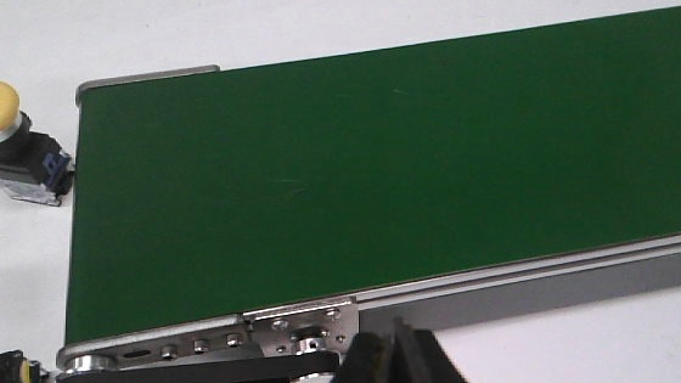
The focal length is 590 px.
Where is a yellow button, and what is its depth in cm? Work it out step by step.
Pixel: (9, 97)
Endpoints: (9, 85), (9, 125)
Apparent size = 125 - 85 = 40 px
Physical size: about 2.3 cm
Distance from the camera = focal length * physical size / apparent size = 590 * 2.3 / 40 = 33.9 cm
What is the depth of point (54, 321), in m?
0.339
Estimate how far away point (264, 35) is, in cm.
45.5
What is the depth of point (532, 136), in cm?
32.0
